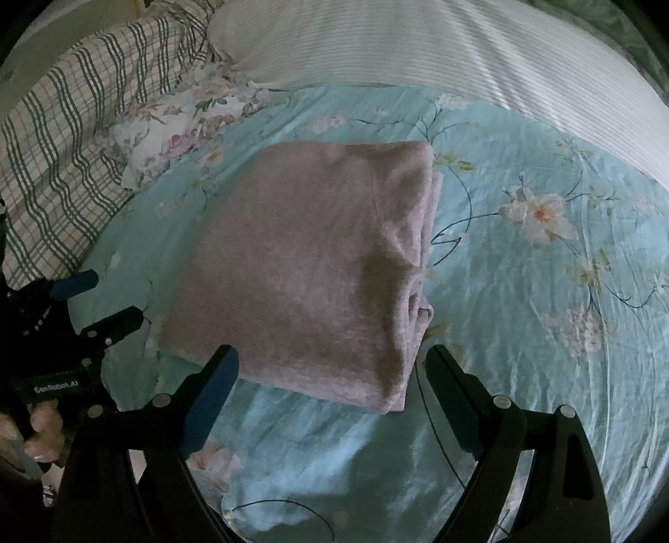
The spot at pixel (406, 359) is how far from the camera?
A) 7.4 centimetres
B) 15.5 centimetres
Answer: B)
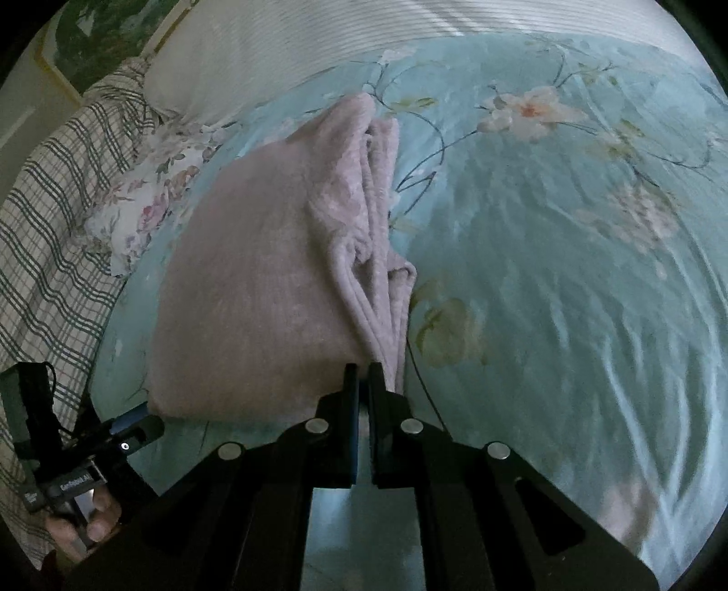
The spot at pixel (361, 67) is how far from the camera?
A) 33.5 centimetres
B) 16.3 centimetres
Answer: A)
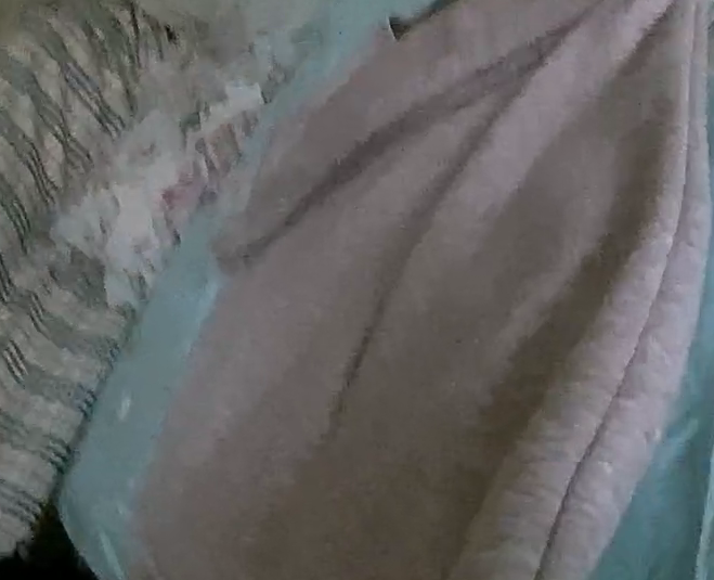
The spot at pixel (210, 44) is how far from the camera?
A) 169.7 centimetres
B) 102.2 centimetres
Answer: B)
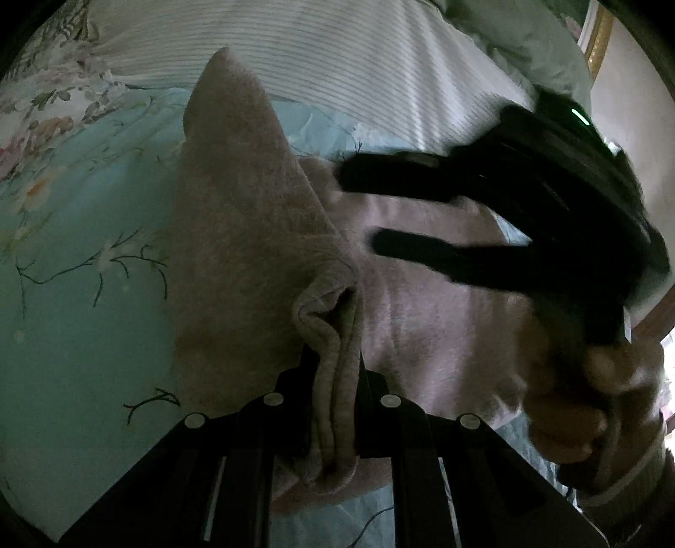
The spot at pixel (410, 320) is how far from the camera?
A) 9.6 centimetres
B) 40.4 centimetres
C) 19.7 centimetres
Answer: C)
